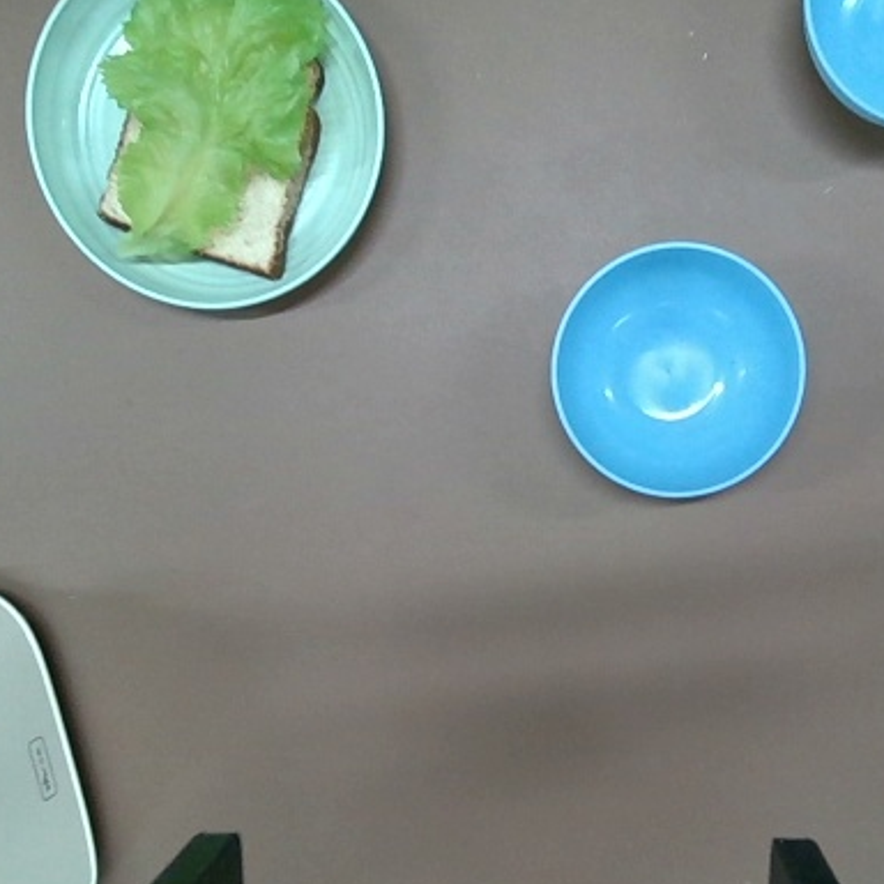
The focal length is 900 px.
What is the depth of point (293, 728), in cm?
56.1
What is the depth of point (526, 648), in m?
0.549
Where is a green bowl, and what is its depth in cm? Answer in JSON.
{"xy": [77, 120], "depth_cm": 50.4}
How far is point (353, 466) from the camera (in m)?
0.537
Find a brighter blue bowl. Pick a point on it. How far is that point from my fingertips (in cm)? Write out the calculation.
Where the fingertips would meet: at (510, 858), depth ≈ 16.4 cm
Brighter blue bowl: at (680, 344), depth ≈ 50.9 cm
Forward = object depth - fingertip depth = 50.9 - 16.4 = 34.5 cm
Right of the fingertips ≈ 7.5 cm
Down from the fingertips ≈ -16.3 cm
Distance = √(forward² + right² + down²) = √(34.5² + 7.5² + (-16.3)²) = 38.9 cm
